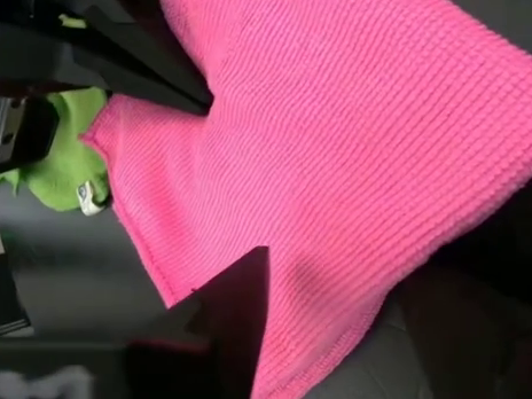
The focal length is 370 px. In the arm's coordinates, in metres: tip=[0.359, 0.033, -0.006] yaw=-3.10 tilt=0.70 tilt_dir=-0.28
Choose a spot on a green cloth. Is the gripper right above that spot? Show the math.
Green cloth: at (72, 165)
Spot straight below the gripper: (333, 260)
Gap right in the image ≈ -0.176 m
Gap up in the image ≈ 0.019 m
Image right, in the arm's axes = (cos(yaw), sin(yaw)) = (cos(-3.10), sin(-3.10)) = (-0.999, -0.042)
Image up, in the arm's axes = (-sin(yaw), cos(yaw)) = (0.042, -0.999)
Move = gap right · image right + gap up · image up = -0.176 · (-0.999, -0.042) + 0.019 · (0.042, -0.999) = (0.177, -0.012) m
Goal = tip + move = (0.359, 0.033) + (0.177, -0.012) = (0.536, 0.021) m
Distance to move = √(0.177² + (-0.012)²) = 0.177 m
Lined up (within 0.02 m)? 0.177 ≥ 0.02, so no
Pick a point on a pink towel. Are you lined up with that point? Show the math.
Pink towel: at (389, 119)
Spot straight below the gripper: (333, 260)
Gap right in the image ≈ 0.015 m
Gap up in the image ≈ 0.039 m
Image right, in the arm's axes = (cos(yaw), sin(yaw)) = (cos(-3.10), sin(-3.10)) = (-0.999, -0.042)
Image up, in the arm's axes = (-sin(yaw), cos(yaw)) = (0.042, -0.999)
Move = gap right · image right + gap up · image up = 0.015 · (-0.999, -0.042) + 0.039 · (0.042, -0.999) = (-0.013, -0.040) m
Goal = tip + move = (0.359, 0.033) + (-0.013, -0.040) = (0.346, -0.007) m
Distance to move = √((-0.013)² + (-0.040)²) = 0.042 m
Lined up (within 0.02 m)? 0.042 ≥ 0.02, so no
